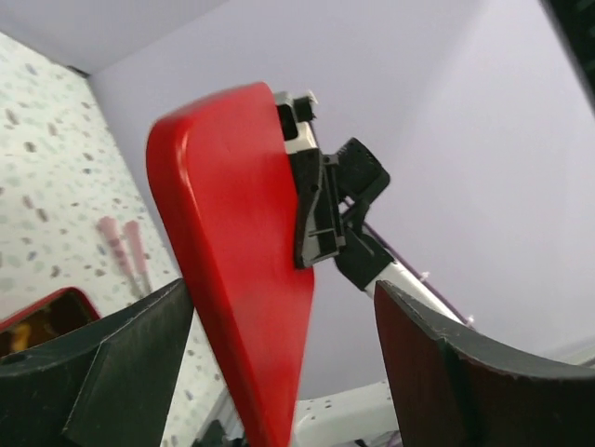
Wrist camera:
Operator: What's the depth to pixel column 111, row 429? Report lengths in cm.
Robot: 8.1 centimeters.
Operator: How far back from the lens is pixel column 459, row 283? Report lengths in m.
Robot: 0.778 meters.
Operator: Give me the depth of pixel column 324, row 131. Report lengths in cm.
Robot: 78.5 centimeters.
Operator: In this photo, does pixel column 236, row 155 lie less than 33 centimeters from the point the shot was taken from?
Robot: Yes.
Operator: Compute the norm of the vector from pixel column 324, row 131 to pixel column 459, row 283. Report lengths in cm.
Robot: 43.8 centimeters.
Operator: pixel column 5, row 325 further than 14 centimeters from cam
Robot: Yes.
